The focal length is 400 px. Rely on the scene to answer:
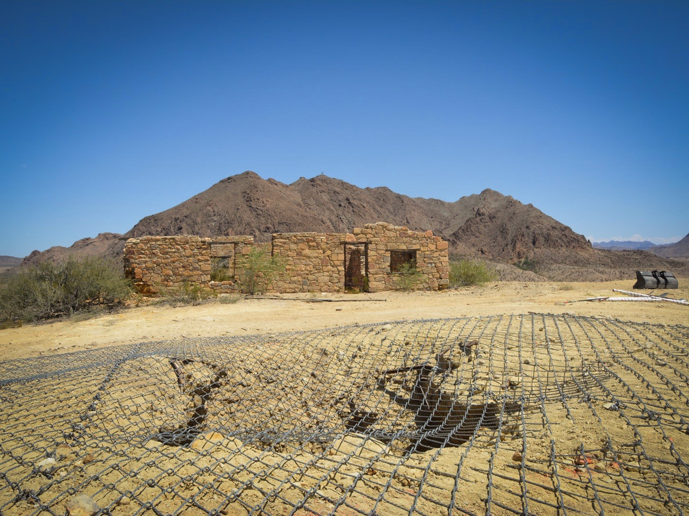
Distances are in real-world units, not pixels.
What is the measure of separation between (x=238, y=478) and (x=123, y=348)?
149 inches

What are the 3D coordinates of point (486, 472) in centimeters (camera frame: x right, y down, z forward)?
(83, 126, 236)

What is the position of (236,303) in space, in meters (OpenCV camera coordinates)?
(-3.08, 1.28, 11.41)

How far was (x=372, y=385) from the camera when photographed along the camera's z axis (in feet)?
15.1

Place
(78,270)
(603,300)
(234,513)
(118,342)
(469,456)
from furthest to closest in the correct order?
(78,270)
(603,300)
(118,342)
(469,456)
(234,513)

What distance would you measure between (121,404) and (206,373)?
3.19ft

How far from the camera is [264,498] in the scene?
7.13 ft

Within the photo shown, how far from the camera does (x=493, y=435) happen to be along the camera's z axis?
10.0 feet

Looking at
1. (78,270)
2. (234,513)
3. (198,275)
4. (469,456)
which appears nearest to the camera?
(234,513)

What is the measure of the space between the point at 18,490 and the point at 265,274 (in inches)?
446

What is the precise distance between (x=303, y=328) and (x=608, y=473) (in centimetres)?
567

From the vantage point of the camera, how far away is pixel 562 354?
4410mm

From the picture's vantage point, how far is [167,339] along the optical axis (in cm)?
653

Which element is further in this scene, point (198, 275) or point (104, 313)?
point (198, 275)

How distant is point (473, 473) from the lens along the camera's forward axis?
2490 mm

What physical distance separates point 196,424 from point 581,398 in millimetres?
3134

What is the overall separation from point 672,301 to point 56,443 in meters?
10.6

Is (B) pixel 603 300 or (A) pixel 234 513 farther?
(B) pixel 603 300

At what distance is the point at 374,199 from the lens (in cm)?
5203

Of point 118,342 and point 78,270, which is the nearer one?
point 118,342

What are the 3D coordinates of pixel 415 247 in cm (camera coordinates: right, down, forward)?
(255, -39, 1451)

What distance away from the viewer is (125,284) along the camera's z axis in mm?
11742

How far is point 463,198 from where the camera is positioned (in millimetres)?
58312
